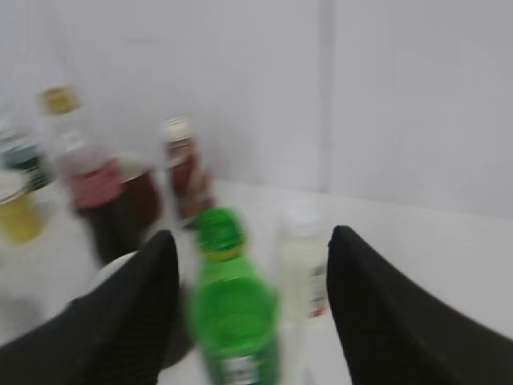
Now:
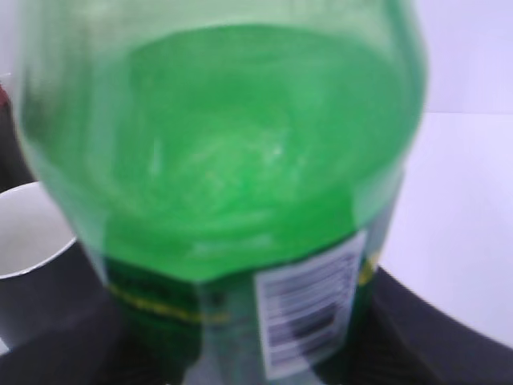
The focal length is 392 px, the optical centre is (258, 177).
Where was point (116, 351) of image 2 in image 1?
on the gripper
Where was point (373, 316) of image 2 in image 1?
on the gripper
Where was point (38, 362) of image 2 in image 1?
on the gripper
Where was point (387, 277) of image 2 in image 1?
on the gripper
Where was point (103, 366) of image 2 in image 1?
on the gripper
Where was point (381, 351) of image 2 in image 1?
on the gripper
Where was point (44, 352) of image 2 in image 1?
on the gripper
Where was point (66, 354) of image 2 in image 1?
on the gripper
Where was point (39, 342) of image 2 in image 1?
on the gripper
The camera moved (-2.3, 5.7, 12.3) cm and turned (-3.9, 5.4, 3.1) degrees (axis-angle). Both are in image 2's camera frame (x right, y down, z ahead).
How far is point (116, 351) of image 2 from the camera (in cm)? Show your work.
Match in image 1: it moves with the camera, so can't triangulate
Depth by eye ≈ 6.7 cm
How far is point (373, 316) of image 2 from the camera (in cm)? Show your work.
Match in image 1: it moves with the camera, so can't triangulate
Depth by eye ≈ 7.5 cm
